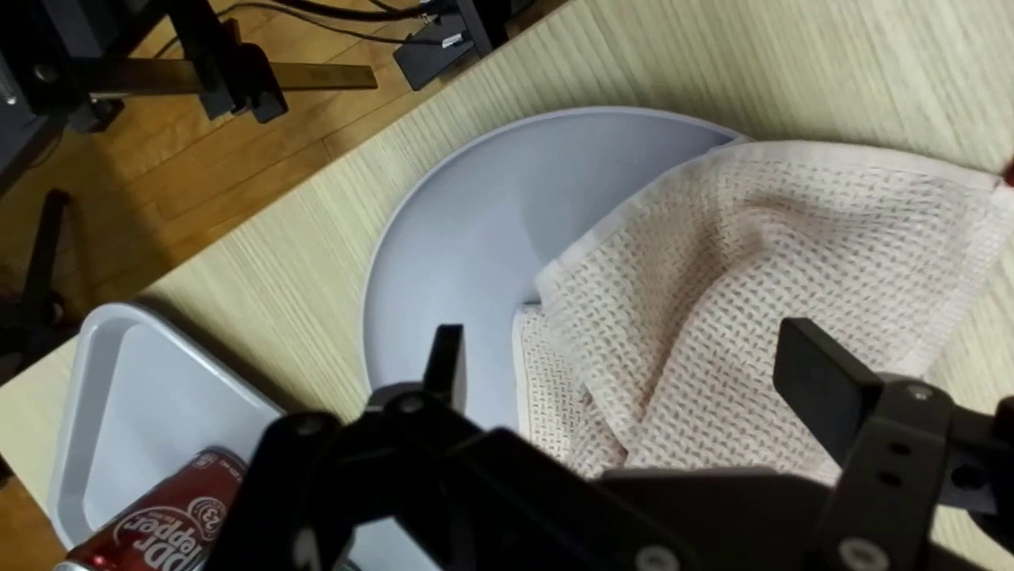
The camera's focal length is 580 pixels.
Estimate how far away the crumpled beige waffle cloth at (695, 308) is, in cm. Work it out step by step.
Physical size: about 16.0 cm
Edge pixels: (537, 303), (963, 317)
Size in pixels = sqrt((963 - 537)^2 + (317 - 303)^2) = 426 px
Distance from the camera = focal length * physical size / size in pixels = 580 * 16.0 / 426 = 21.8 cm
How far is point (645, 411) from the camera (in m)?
0.22
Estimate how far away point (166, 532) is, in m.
0.35
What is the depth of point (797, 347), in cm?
14.9
